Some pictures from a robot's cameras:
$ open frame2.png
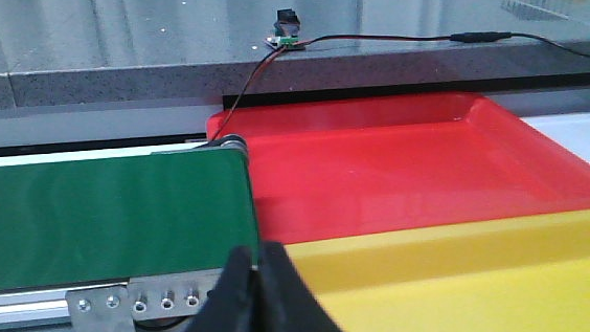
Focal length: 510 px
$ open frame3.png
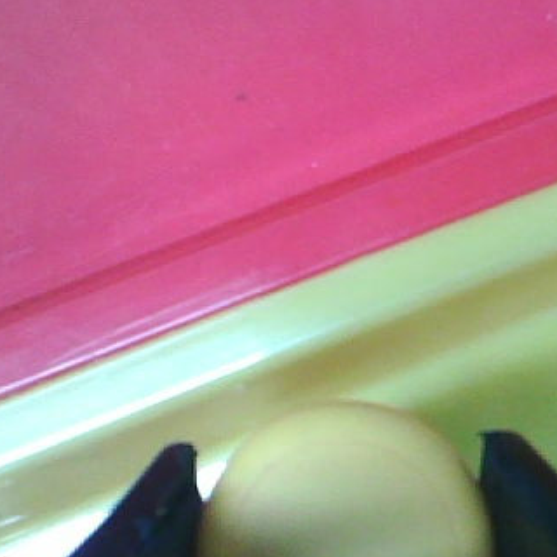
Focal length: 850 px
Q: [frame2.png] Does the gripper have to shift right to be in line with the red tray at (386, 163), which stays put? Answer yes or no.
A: Yes
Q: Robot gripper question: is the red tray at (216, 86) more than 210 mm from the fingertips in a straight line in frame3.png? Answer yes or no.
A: No
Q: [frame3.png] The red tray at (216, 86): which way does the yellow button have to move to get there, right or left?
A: Left
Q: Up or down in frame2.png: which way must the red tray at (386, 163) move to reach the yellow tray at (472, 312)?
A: Down
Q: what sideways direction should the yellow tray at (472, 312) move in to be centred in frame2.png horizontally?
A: Left
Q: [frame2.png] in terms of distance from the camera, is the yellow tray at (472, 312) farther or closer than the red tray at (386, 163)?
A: Closer
